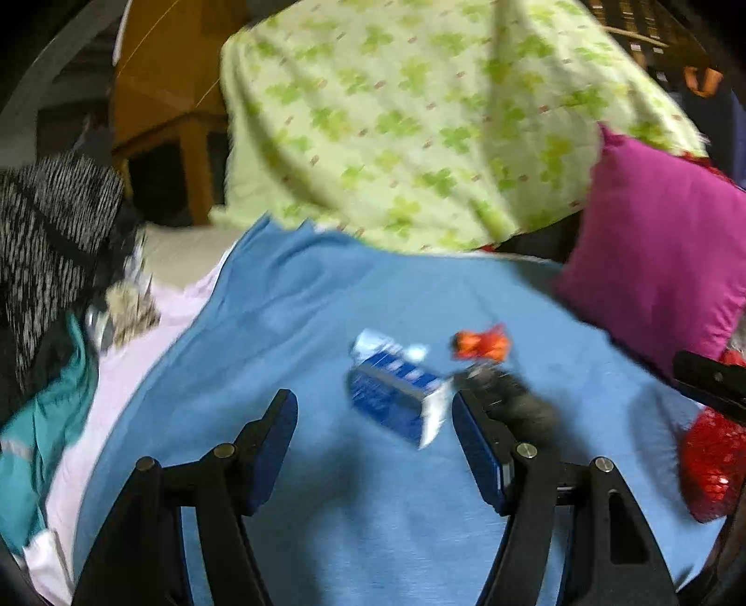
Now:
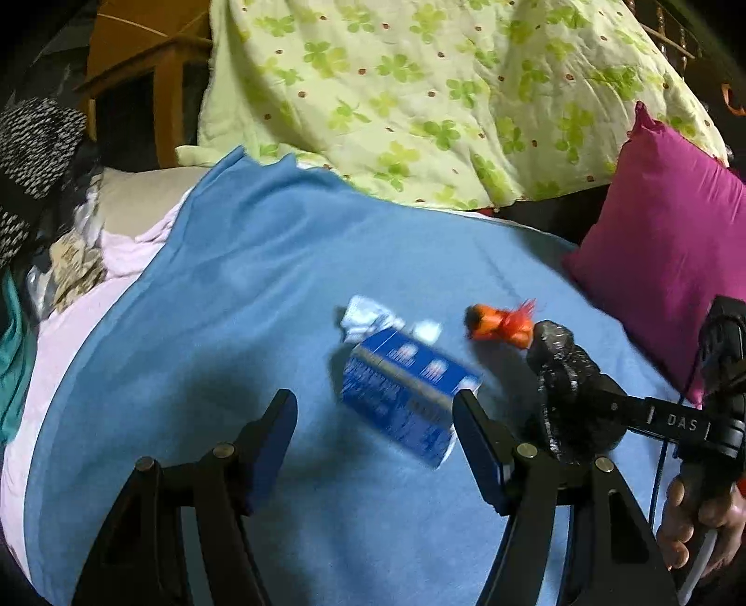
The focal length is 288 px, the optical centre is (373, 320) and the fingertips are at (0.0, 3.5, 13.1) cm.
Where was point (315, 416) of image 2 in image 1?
[334, 417]
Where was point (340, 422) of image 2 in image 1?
[351, 421]
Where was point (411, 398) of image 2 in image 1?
[398, 396]
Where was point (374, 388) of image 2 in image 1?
[372, 392]
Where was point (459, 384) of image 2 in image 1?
[429, 382]
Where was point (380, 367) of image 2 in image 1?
[376, 376]
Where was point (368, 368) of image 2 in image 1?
[368, 378]
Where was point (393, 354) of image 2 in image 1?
[386, 366]
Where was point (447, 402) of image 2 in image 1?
[421, 395]
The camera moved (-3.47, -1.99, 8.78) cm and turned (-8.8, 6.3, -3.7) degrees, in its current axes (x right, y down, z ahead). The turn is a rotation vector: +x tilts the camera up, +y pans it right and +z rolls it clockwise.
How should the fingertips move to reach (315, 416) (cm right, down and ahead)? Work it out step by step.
Same point in image 1: (334, 417)
Lens distortion: small
Without the rotation = (334, 417) rotated by (8.8, -6.3, 3.7) degrees = (299, 368)
Parallax in y = 368 - 416 = -48 px
Pixels from centre = 368 - 320 = 48 px
Depth = (focal length × move down - pixels from centre × move ahead) / parallax = (288 × (-1.99) - 48 × 8.78) / (-48) = (-573.12 - 421.44) / (-48) = -994.56 / (-48) = 20.7 cm
Right of the camera ≈ -4.3 cm
Down from the camera ≈ 7.3 cm
From the fingertips = (right, down, depth) - fingertips = (-4.3, 7.3, 20.7) - (0.0, 3.5, 13.1) = (-4.3, 3.8, 7.6) cm
Between the fingers? no
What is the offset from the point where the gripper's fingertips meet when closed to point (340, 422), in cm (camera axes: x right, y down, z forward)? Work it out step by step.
Same point in image 1: (351, 421)
Lens distortion: small
Without the rotation = (351, 421) rotated by (8.8, -6.3, 3.7) degrees = (315, 372)
Parallax in y = 372 - 422 = -50 px
Pixels from centre = 372 - 320 = 52 px
Depth = (focal length × move down - pixels from centre × move ahead) / parallax = (288 × (-1.99) - 52 × 8.78) / (-50) = (-573.12 - 456.56) / (-50) = -1029.68 / (-50) = 20.6 cm
Right of the camera ≈ -2.4 cm
Down from the camera ≈ 7.7 cm
From the fingertips = (right, down, depth) - fingertips = (-2.4, 7.7, 20.6) - (0.0, 3.5, 13.1) = (-2.4, 4.2, 7.5) cm
Between the fingers? no
